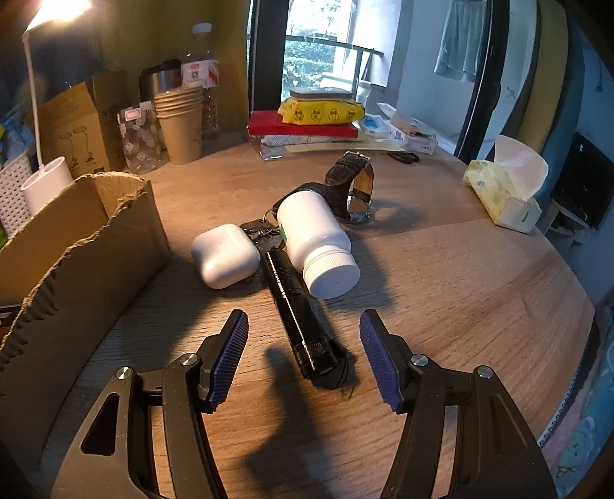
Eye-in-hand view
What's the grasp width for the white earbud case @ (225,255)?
About 4.3 cm.
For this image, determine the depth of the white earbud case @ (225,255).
About 15.2 cm.
